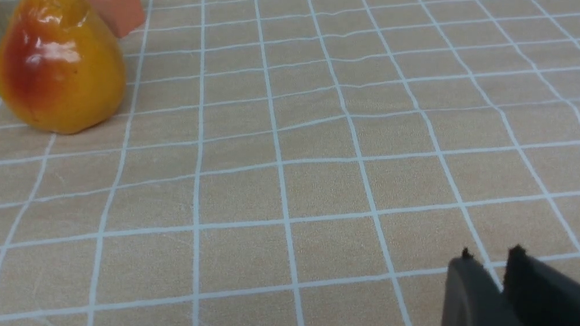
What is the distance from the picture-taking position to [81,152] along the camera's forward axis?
33.4cm

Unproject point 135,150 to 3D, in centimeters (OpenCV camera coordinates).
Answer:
(-9.9, -0.8, 33.3)

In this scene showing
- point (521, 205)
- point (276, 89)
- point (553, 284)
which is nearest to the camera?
point (553, 284)

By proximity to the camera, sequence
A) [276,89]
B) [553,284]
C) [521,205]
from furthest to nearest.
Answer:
[276,89] > [521,205] > [553,284]

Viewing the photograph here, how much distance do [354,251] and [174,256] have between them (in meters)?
0.092

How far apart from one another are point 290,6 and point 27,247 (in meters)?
0.314

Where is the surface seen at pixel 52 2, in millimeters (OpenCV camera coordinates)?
(-141, -95, 307)

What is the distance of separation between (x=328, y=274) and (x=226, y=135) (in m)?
0.127

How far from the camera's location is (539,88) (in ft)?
1.212

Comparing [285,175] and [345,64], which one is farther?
[345,64]

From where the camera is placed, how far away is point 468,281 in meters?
0.103

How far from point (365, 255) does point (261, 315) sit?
6.1 centimetres

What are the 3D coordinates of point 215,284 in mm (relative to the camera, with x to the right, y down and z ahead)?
(-36, 59, 253)

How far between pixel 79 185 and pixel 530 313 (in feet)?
0.881

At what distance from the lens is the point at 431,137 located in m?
0.331

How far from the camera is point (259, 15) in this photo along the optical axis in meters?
0.470

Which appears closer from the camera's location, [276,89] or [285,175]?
[285,175]

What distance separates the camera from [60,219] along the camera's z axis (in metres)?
0.286

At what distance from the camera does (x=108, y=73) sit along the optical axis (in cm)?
33.0

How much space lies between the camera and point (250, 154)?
1.065ft

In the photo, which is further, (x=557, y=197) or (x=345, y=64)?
(x=345, y=64)

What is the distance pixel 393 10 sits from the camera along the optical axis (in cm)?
46.8

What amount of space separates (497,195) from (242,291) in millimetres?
151
